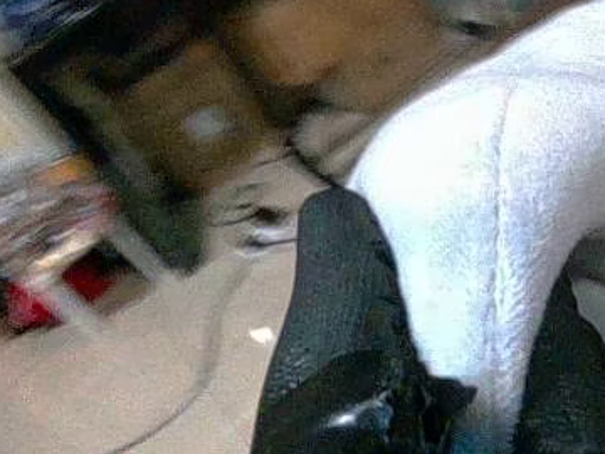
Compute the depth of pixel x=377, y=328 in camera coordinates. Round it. Pixel x=377, y=328 sits about 6 cm away.
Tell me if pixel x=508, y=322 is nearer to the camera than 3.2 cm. no
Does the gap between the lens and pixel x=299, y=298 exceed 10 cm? no
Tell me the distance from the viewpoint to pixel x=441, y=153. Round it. About 7 cm.
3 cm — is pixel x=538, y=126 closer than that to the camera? no
